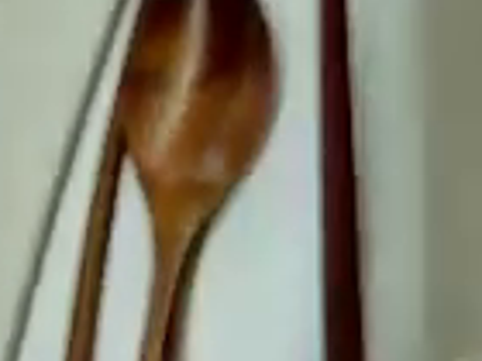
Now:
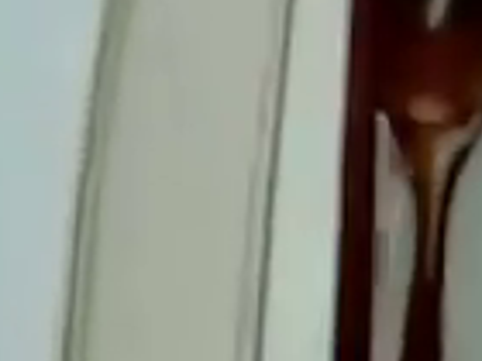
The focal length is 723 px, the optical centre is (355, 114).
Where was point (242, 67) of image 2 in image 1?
[31, 120]
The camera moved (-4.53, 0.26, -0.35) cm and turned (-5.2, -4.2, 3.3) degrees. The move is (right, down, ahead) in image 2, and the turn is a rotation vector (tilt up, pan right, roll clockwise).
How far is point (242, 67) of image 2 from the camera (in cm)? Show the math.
Same point in image 1: (31, 120)
Lens distortion: too large to triangulate
Depth ≈ 19.6 cm
